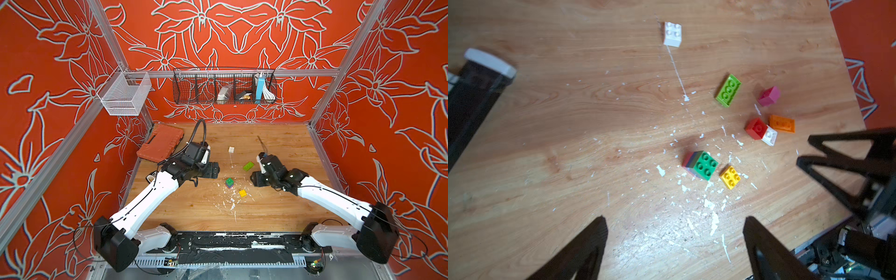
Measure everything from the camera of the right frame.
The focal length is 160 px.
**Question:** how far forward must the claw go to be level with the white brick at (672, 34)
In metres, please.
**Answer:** 0.286 m

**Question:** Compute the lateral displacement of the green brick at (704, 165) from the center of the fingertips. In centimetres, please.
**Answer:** 4.7 cm to the right

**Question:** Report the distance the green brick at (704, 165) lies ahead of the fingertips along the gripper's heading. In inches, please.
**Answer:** 5.3 in

